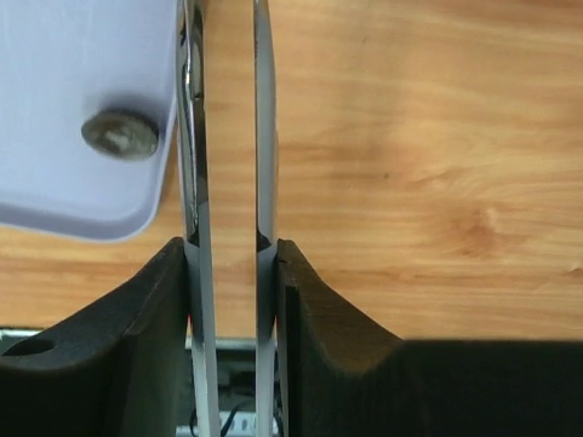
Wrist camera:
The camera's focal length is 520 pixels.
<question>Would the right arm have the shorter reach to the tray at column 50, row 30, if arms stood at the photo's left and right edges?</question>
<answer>no</answer>
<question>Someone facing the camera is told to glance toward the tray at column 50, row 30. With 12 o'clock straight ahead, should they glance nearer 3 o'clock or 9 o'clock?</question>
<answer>3 o'clock</answer>
